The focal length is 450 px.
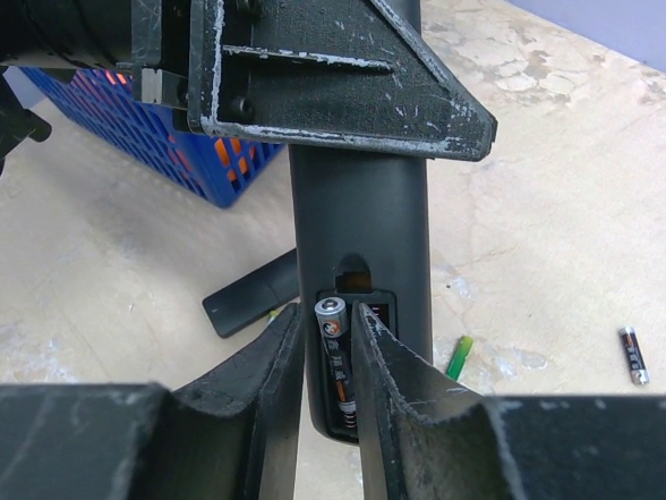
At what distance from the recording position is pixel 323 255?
0.483 ft

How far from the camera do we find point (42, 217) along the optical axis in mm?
427

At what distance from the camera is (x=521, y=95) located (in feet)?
1.571

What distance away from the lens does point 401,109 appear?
12.8 cm

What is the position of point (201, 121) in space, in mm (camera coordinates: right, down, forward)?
(-38, -37, 128)

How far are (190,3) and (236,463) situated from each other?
130 millimetres

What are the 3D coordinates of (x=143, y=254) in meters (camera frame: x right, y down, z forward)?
(-0.173, 0.004, 0.404)

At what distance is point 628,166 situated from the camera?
0.430m

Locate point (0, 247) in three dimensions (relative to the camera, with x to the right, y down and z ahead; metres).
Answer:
(-0.313, -0.002, 0.413)

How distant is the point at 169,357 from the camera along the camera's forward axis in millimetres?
358

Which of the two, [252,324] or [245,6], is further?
[252,324]

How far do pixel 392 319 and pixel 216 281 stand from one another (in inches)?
10.75

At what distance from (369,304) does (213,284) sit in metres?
0.271

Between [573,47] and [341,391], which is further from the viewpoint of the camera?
[573,47]

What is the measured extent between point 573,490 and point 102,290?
0.421 m

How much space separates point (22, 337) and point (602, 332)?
0.480m

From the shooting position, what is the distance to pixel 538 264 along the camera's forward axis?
15.14 inches

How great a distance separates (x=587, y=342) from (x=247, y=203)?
0.316 metres

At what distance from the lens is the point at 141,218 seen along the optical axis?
0.422 meters

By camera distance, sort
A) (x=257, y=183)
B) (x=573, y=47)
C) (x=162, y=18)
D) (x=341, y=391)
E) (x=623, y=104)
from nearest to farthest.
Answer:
(x=162, y=18)
(x=341, y=391)
(x=257, y=183)
(x=623, y=104)
(x=573, y=47)

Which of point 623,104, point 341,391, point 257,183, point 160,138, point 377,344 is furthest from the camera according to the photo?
point 623,104

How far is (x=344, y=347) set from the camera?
14.2cm

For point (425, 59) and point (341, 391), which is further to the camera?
point (341, 391)
